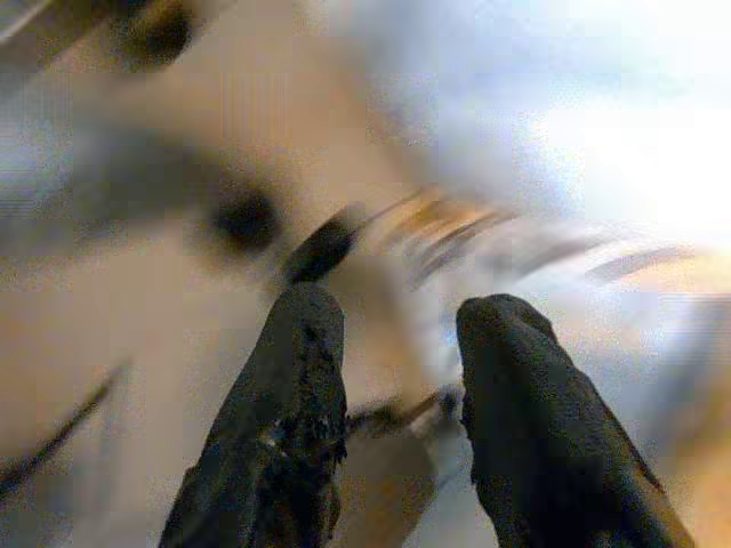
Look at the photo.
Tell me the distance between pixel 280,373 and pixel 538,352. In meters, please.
0.042 m
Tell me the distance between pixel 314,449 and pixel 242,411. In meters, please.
0.011 m
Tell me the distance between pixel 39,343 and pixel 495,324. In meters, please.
0.759 m
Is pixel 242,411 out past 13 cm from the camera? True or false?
false
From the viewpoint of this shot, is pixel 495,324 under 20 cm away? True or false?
true
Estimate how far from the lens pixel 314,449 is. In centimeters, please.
6.3 cm
